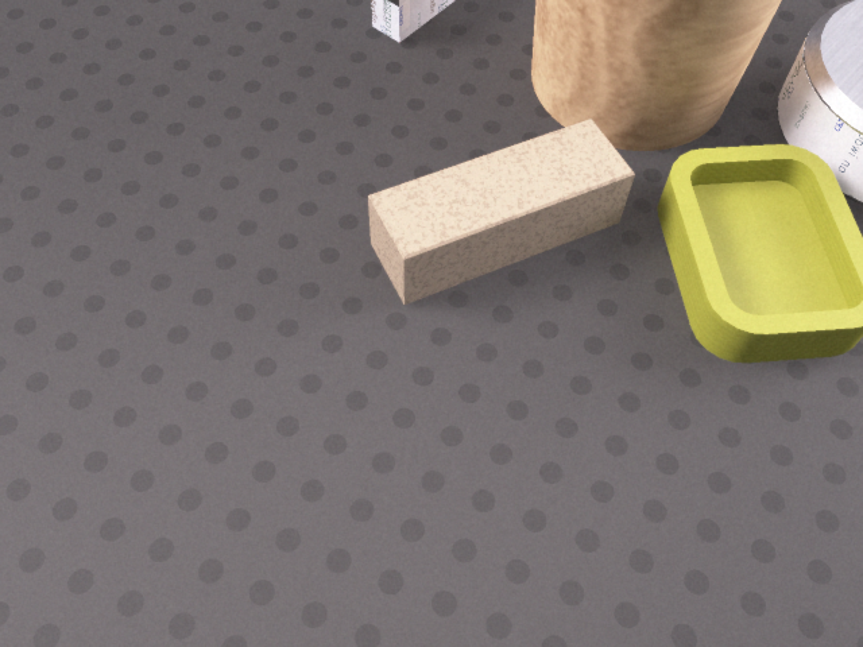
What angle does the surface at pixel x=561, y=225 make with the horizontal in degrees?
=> about 90°
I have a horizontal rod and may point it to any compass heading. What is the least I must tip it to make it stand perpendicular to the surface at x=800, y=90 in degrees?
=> about 0°
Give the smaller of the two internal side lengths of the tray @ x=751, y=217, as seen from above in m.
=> about 0.043 m
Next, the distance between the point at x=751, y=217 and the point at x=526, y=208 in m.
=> about 0.085 m
